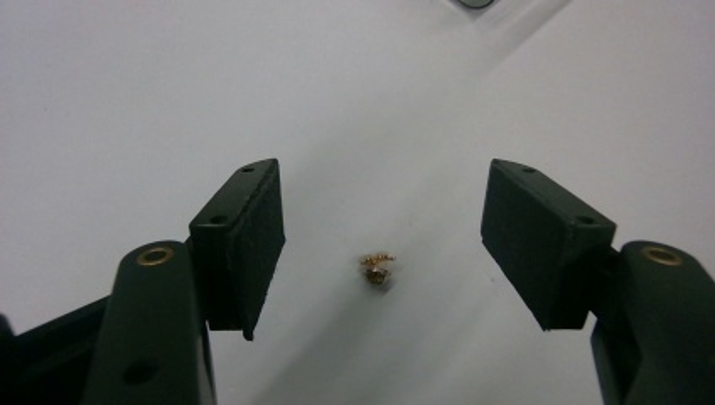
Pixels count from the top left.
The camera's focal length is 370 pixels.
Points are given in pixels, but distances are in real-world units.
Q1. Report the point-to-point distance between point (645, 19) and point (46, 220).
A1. 303 millimeters

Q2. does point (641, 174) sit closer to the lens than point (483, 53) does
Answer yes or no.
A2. Yes

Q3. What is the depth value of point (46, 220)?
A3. 155 millimeters

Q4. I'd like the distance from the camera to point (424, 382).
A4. 131 millimeters

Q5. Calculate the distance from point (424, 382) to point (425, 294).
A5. 31 millimeters

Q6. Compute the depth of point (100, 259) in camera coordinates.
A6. 149 millimeters

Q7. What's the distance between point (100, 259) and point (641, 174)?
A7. 232 millimeters

